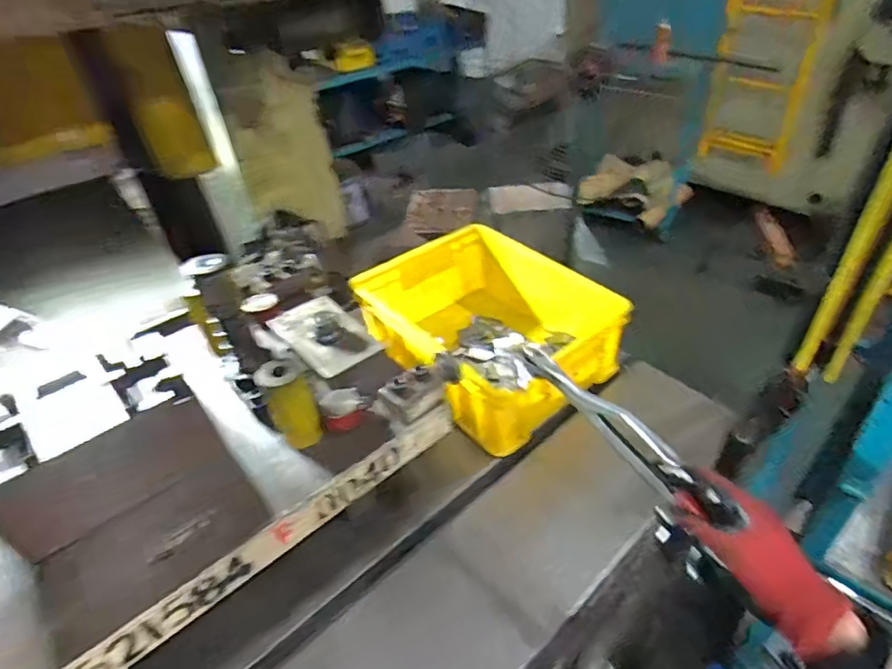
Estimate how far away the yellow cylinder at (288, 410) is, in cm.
53.7
